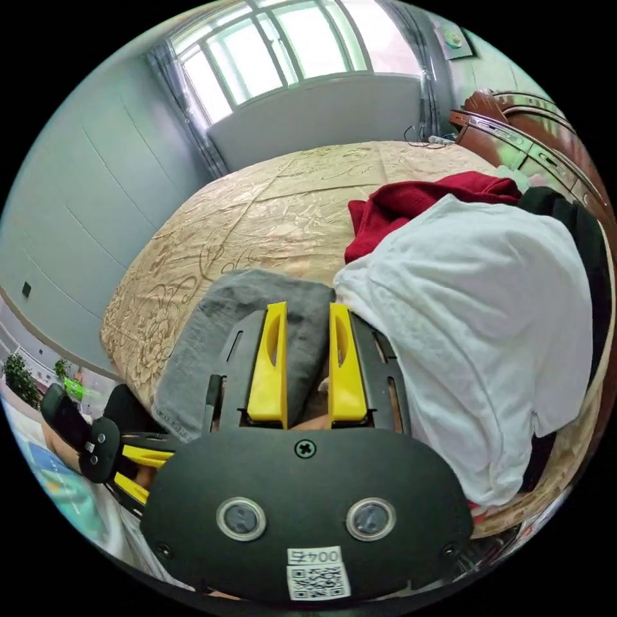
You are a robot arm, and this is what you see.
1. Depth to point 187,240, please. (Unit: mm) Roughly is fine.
718 mm
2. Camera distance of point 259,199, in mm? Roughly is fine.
698 mm
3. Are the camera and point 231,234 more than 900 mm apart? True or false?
false
